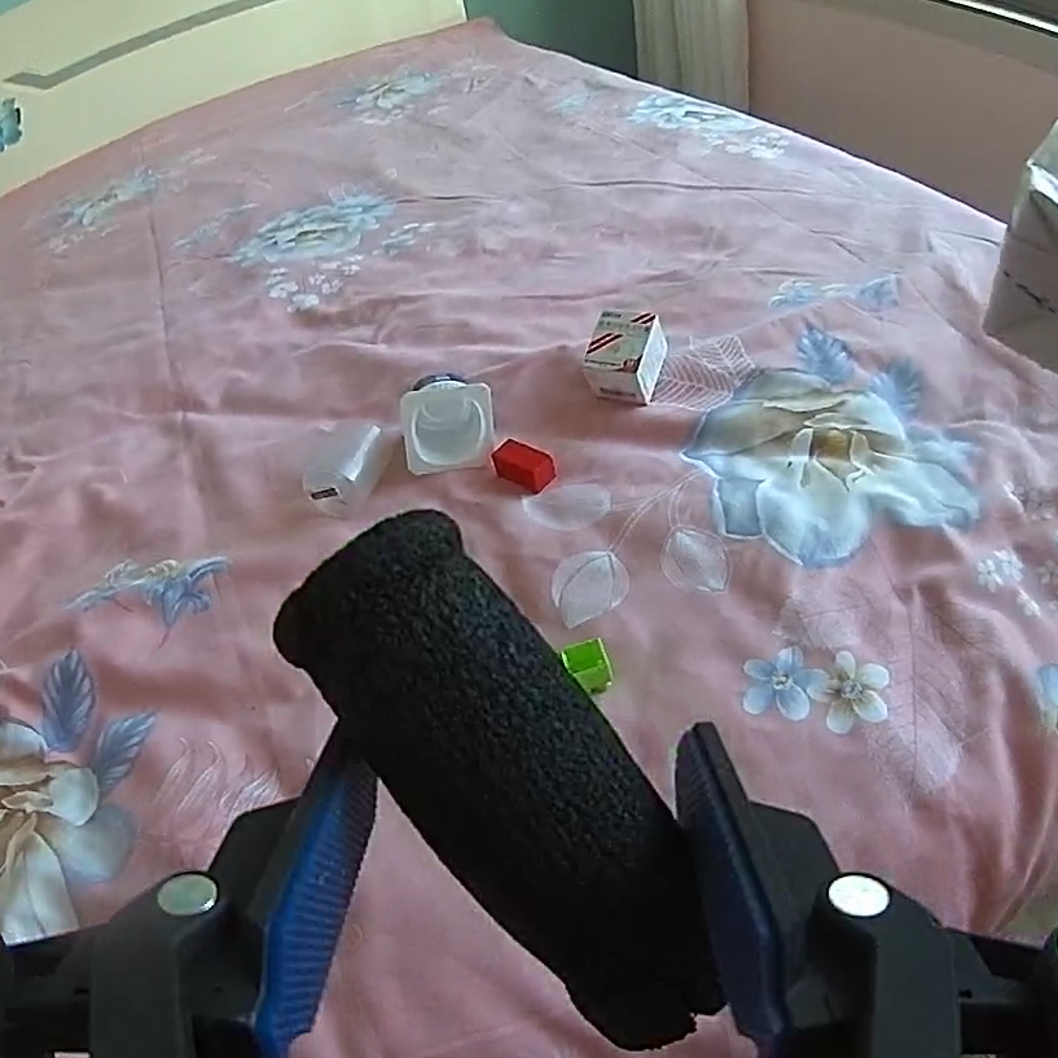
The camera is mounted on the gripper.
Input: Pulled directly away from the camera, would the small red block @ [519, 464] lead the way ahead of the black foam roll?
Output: yes
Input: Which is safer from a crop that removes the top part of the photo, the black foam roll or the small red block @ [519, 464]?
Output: the black foam roll
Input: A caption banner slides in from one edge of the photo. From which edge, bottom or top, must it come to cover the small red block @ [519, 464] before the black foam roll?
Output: top
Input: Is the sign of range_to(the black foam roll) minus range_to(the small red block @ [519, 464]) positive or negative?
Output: negative
